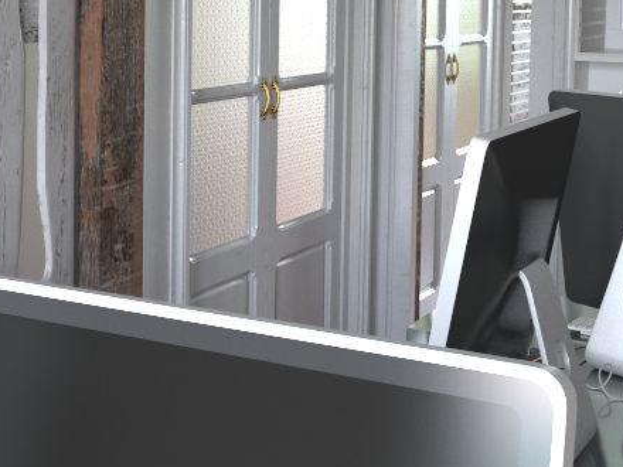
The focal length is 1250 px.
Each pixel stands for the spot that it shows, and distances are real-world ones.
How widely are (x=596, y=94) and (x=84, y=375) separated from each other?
1.69 metres

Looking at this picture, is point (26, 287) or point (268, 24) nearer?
point (26, 287)

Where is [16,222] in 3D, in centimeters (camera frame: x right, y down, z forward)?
(-61, -2, 258)

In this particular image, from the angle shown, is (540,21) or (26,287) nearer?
(26,287)

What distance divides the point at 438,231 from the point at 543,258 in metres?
3.05

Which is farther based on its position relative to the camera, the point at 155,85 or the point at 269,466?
the point at 155,85

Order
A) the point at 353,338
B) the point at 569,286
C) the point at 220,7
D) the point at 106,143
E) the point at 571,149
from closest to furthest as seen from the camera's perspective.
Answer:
1. the point at 353,338
2. the point at 571,149
3. the point at 569,286
4. the point at 106,143
5. the point at 220,7

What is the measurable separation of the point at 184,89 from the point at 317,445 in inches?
92.5

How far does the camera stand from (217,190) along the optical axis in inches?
133

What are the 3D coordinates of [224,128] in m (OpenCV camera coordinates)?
(-0.23, -0.28, 3.36)

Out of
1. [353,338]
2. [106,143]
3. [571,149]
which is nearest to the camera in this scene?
[353,338]

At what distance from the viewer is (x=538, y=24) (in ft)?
12.8

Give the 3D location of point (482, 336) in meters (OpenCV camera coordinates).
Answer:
(0.23, 0.13, 1.74)

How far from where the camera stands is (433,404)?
0.68m

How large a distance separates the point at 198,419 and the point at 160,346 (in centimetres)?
5

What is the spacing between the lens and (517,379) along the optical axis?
663mm

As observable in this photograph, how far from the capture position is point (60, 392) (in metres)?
0.78

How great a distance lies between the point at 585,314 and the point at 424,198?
7.03ft

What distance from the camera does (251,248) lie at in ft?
11.6

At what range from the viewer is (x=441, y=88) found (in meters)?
4.85

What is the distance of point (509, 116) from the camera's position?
18.1 ft

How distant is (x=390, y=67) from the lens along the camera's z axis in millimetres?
4112

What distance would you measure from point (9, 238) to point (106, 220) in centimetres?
29
